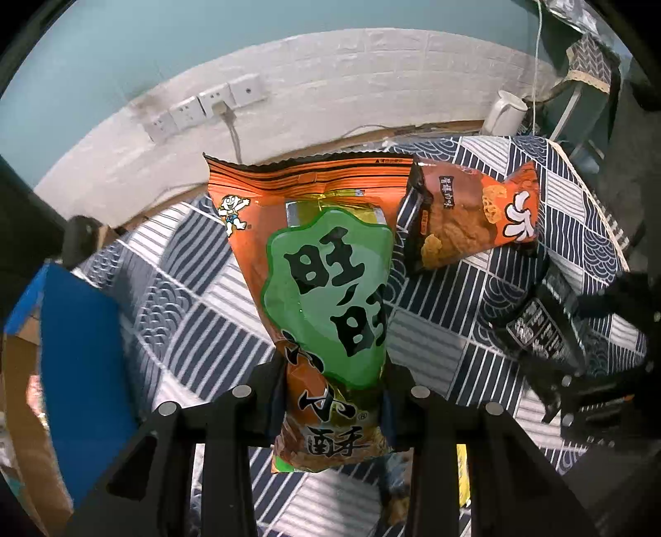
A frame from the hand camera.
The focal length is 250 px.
Looking at the surface at x=475, y=373 and the surface at x=273, y=174, the camera sits closer to the surface at x=273, y=174.
The camera depth at the surface at x=437, y=128 is 79.7 centimetres.
The surface at x=443, y=87 is at a depth of 61.9 centimetres.
Measured from the camera, the surface at x=233, y=339 is 19.3 centimetres away.
Seen from the camera, the surface at x=241, y=115 lies at a depth of 56.7 centimetres.
In this image, the depth of the surface at x=364, y=228 is roughly 8.2 centimetres.
